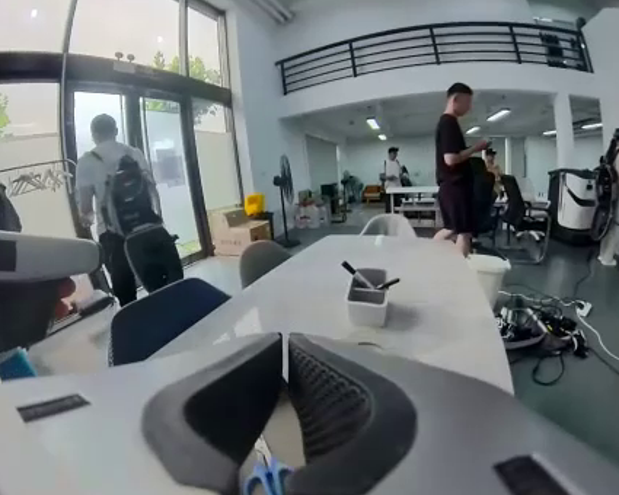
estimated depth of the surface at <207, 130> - 278.9 centimetres
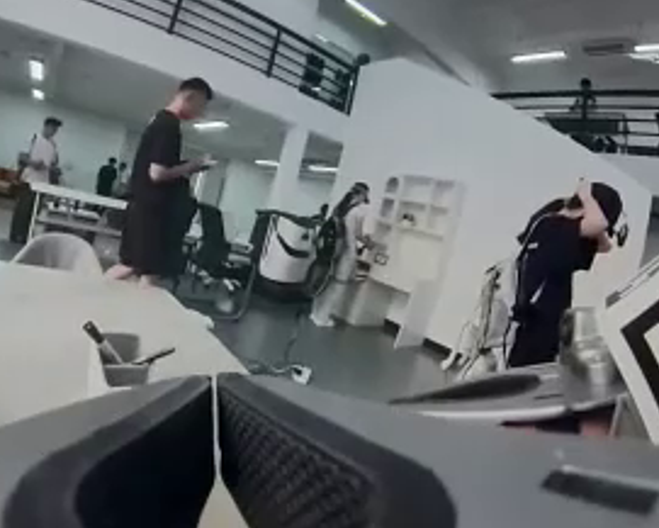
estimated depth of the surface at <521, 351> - 142.8 centimetres
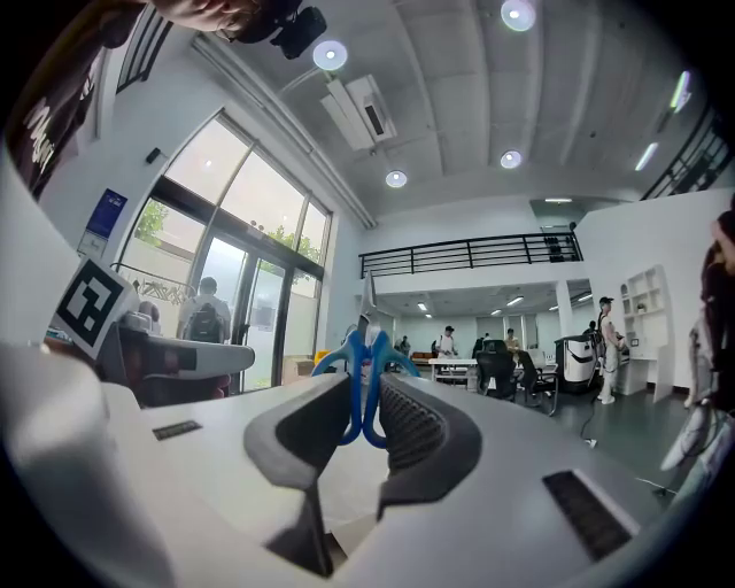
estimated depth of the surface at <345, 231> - 454.1 centimetres
